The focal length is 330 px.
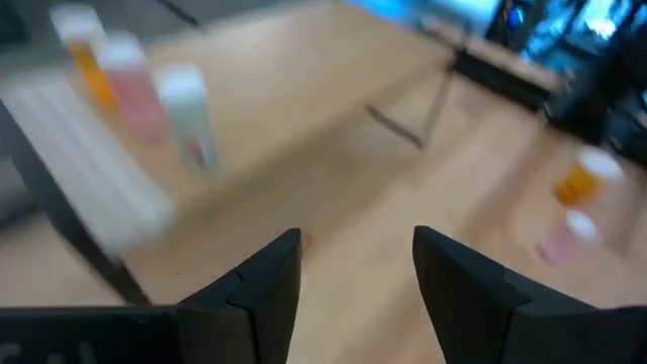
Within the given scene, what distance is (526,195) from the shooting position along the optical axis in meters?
0.446

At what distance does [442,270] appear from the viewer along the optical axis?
84mm

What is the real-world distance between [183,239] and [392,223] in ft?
0.773

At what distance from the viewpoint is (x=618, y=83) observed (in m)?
0.491

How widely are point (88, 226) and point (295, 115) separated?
16.1 cm

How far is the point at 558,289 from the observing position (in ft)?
1.172

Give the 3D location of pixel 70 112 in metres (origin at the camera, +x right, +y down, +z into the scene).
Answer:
(-0.192, -0.054, 0.243)

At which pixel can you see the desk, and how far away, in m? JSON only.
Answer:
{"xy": [334, 152], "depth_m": 0.461}

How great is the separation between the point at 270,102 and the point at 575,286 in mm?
383

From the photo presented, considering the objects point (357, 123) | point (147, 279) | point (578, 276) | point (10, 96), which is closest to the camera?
point (10, 96)

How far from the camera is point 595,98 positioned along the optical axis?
516 mm

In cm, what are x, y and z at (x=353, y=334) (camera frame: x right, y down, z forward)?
(2.5, 13.8, 30.3)

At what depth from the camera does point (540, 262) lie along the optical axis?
377mm

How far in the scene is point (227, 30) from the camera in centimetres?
35.1

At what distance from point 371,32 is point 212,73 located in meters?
0.196

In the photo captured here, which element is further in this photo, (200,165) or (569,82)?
(569,82)

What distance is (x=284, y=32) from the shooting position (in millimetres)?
362

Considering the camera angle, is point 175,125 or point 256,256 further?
point 175,125
